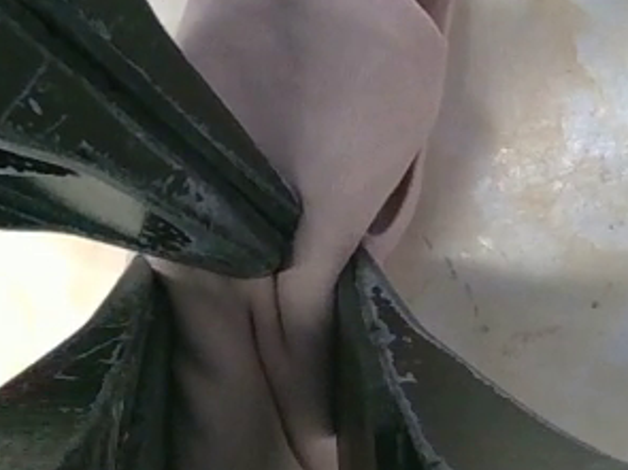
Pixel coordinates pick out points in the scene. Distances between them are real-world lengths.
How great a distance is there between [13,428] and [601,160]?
0.328 ft

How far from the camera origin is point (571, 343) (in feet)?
0.489

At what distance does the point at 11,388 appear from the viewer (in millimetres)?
92

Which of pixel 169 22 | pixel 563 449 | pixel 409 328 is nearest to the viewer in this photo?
pixel 563 449

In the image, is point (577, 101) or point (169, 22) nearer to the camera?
point (577, 101)

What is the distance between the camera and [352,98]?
127 mm

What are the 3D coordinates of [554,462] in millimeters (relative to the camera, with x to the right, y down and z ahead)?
(19, 17, 74)

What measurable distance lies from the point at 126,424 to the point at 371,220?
55 millimetres

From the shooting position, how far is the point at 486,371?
0.155 m

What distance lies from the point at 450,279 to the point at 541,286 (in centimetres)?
1.5

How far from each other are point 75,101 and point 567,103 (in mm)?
86

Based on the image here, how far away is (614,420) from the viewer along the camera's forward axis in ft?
0.483

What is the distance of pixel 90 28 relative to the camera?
8.9 centimetres

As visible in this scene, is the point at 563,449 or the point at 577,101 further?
the point at 577,101

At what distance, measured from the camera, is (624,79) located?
143 millimetres

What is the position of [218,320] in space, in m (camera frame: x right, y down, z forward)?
(-0.013, 0.012, 0.130)

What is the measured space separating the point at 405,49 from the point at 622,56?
3.9 centimetres

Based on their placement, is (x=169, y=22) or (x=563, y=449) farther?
(x=169, y=22)

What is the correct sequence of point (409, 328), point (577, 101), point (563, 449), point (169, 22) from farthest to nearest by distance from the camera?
point (169, 22) > point (577, 101) > point (409, 328) > point (563, 449)

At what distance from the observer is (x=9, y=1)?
8.5 cm

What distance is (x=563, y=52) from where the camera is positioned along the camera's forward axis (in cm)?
14.6

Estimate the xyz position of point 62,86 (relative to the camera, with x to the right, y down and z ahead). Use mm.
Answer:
(-24, -15, 88)
